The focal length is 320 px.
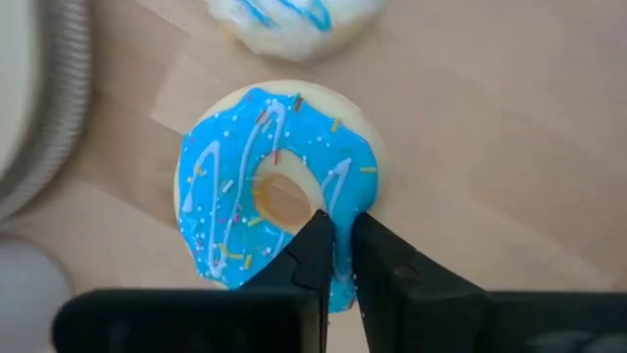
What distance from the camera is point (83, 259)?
6.97 inches

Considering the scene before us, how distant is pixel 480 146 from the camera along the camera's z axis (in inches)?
6.32

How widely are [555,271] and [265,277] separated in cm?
18.0

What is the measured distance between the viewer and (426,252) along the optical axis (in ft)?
0.56

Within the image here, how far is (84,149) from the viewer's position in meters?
0.17

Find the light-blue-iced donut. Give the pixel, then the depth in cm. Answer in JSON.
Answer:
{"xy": [274, 186], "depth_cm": 10.6}

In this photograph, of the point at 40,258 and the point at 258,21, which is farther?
the point at 40,258

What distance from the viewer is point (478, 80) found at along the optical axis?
156 mm

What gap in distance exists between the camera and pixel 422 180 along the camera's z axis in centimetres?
16.4

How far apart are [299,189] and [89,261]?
148 millimetres

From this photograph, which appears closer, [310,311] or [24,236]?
[310,311]

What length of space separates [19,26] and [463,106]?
19.6 cm

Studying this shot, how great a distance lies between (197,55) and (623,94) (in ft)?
0.69

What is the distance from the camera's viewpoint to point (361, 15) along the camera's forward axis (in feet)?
0.43

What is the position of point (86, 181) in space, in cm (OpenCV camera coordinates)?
(-12.1, 0.3, 17.0)

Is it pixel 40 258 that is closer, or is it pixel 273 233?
pixel 273 233

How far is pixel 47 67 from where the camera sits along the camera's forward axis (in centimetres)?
13.3

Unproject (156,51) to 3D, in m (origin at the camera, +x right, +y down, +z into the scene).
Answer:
(-0.078, -0.062, 0.158)
